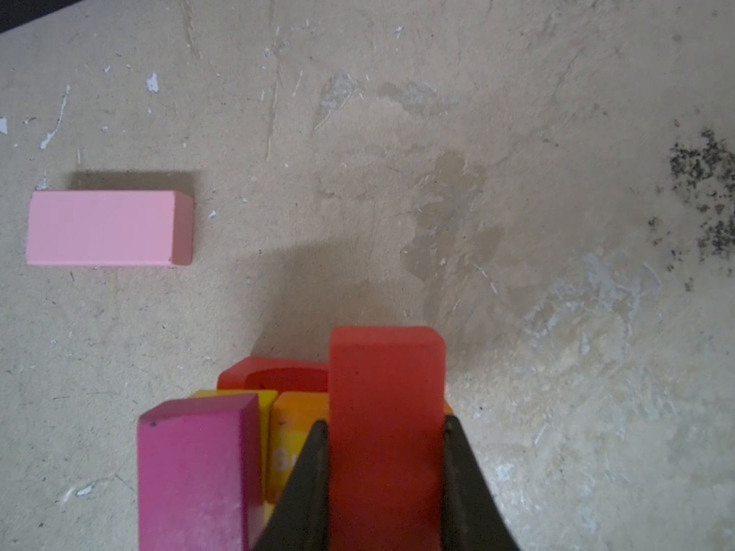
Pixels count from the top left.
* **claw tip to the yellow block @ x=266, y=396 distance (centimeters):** 4.1
